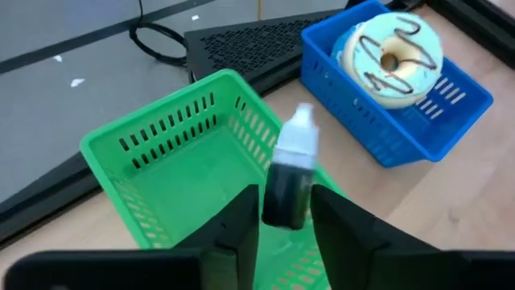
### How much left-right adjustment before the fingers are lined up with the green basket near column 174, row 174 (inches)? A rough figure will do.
3in to the left.

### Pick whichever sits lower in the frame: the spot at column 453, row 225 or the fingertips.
The spot at column 453, row 225.

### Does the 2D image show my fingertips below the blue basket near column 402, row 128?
Yes.

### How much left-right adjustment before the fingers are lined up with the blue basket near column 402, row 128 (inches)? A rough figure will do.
4in to the right.

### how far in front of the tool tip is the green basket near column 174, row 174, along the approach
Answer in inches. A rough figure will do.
3in.

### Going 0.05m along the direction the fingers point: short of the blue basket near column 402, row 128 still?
Yes.

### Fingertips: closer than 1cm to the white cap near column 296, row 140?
No.

